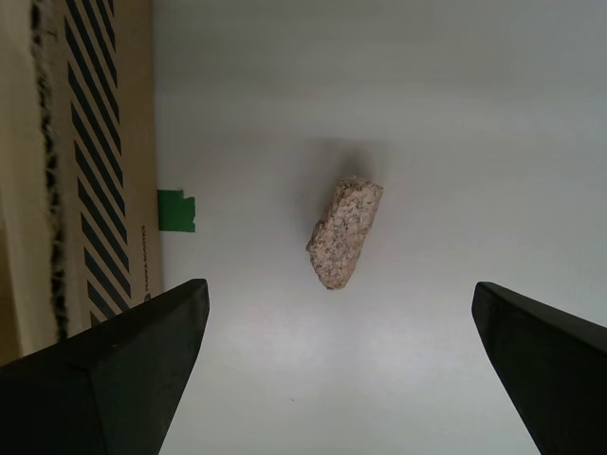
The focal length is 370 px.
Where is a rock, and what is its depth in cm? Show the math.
Position in the image: (334, 246)
Endpoints: (321, 281), (362, 178)
Size in the image = sqrt((362 - 321)^2 + (281 - 178)^2) = 111 px
Physical size ≈ 6.1 cm
Depth = focal length * physical size / size in the image = 370 * 6.1 / 111 = 20.3 cm
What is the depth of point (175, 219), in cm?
22.8
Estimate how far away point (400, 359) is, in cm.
23.7
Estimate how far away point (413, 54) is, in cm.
19.6
